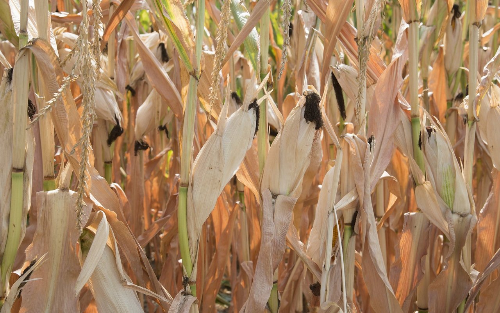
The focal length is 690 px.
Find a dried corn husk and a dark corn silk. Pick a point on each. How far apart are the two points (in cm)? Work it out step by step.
Dried corn husk: at (220, 163), depth ≈ 94.6 cm
Dark corn silk: at (338, 96), depth ≈ 115.1 cm
Gap in the image plane ≈ 21.8 cm
Depth gap = 115.1 - 94.6 = 20.5 cm
Distance = √(gap in the image plane² + depth gap²) = √(21.8² + 20.5²) = 29.9 cm
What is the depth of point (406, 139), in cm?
108.7
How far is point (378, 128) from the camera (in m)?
1.060
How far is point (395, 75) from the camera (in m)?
1.065
